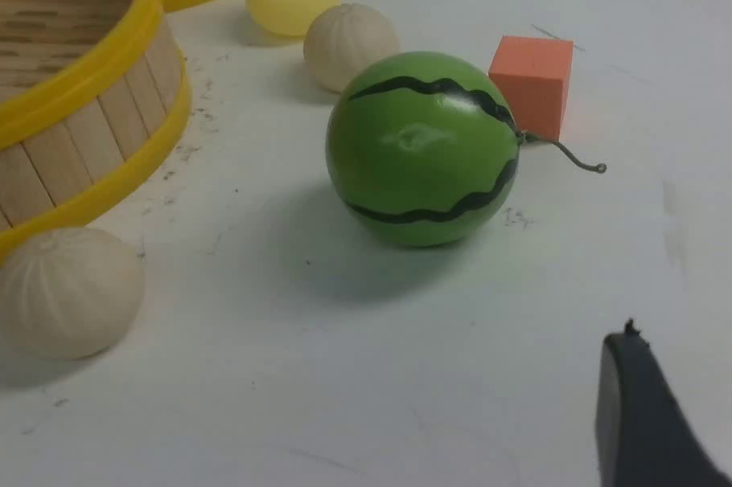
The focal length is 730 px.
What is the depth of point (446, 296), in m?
0.279
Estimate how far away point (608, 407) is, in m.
0.094
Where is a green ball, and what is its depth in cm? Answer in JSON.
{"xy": [421, 128], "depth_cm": 24.8}
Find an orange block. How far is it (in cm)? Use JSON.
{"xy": [528, 74], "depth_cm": 31.8}
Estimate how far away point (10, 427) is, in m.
0.252
